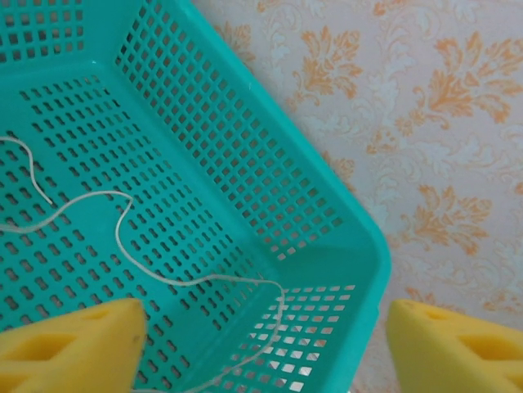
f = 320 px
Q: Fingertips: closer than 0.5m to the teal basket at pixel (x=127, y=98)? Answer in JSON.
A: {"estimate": true}
